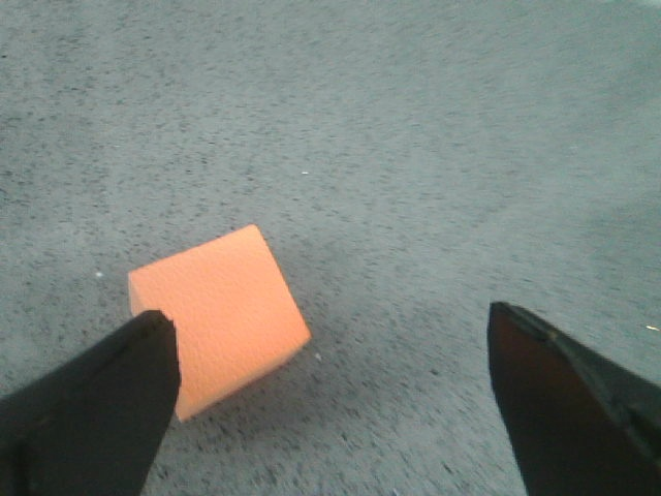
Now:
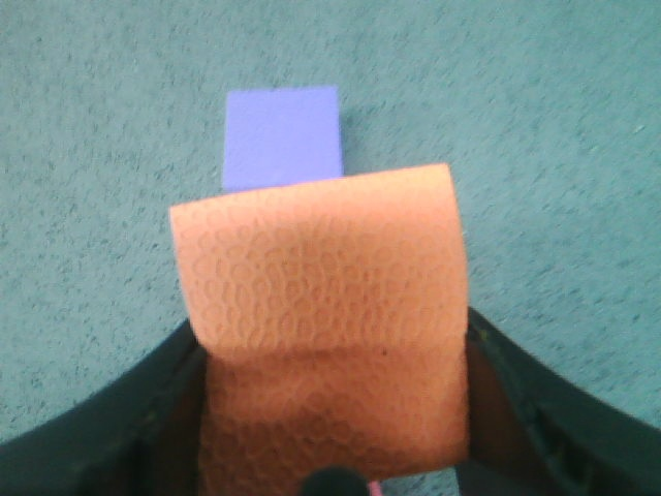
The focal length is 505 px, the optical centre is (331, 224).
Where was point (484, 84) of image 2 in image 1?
[158, 111]
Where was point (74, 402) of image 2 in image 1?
out of view
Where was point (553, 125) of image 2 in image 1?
[223, 164]
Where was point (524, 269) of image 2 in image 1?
hidden
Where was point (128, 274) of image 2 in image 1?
out of view
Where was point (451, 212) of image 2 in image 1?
moved
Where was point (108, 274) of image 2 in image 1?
out of view
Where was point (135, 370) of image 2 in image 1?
on the gripper
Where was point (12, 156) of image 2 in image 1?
out of view
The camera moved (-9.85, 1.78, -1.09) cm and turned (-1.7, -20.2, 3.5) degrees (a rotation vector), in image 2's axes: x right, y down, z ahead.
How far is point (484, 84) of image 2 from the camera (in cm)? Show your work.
In image 1: (158, 111)
Lens distortion: small
With the camera's turn undone = (158, 111) rotated by (1.7, 20.2, -3.5) degrees = (335, 107)
Parallax in x = 335 − 484 = -149 px
Pixels from centre = 335 − 331 = 4 px
Depth = (focal length × move right − pixels from centre × move ahead) / parallax = (505 × (-9.85) − 4 × (-1.09)) / (-149) = (-4974.25 − (-4.36)) / (-149) = -4969.89 / (-149) = 33.4 cm
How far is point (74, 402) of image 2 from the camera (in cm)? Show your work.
In image 1: out of view, so can't triangulate
Estimated depth ≈ 27.0 cm
